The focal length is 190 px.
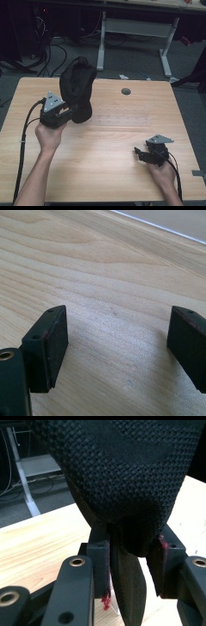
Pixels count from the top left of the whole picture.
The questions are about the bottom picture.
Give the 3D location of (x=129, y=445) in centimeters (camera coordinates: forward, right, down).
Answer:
(6.1, 0.9, -2.5)

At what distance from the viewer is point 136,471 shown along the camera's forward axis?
0.204 ft

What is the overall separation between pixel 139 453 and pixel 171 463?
0.012 metres

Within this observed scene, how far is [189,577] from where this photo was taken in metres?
0.066

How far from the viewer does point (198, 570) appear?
0.065 m

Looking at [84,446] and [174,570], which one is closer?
[84,446]

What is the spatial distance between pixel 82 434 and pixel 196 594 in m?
0.062

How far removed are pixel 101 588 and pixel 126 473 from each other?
4.8 centimetres

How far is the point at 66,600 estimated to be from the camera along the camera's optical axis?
0.053 metres

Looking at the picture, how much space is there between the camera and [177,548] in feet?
0.246

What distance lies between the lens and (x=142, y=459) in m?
0.062

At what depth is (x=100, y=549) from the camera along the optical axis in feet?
0.248

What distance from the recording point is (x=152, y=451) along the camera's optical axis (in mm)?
62

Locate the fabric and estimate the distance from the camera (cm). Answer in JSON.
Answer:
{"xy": [121, 471], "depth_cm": 6.1}

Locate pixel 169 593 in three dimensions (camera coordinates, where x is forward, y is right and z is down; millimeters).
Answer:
(81, 29, 31)

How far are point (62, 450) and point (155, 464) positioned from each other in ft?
0.101

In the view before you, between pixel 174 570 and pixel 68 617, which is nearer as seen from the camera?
pixel 68 617
